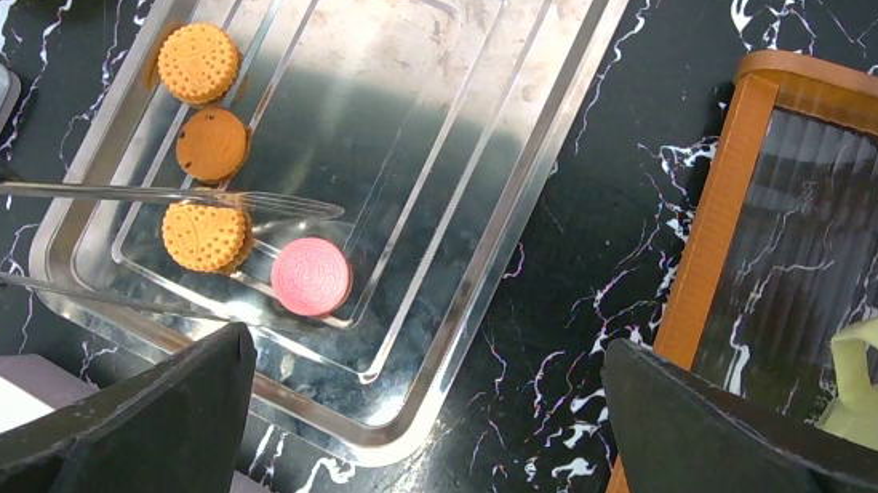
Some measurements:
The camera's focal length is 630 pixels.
Q: Which side edge of the image, right or left, would the dotted orange cookie located at (195, 63) reach if pushed sideways along the longest route out?
A: Right.
Q: With columns numbered from the left edge, is the column shift that would bring the plain orange cookie located at (215, 136) to the centre positive or negative?
A: Positive.
Q: If a wipe transition reveals the image starting from the right edge, is the gripper revealed before or after the dotted orange cookie located at (195, 63)?
A: Before.
Q: Moving sideways at a steady speed, the plain orange cookie located at (215, 136) would exit the picture slowest by heading which way, right or left?
A: Right.
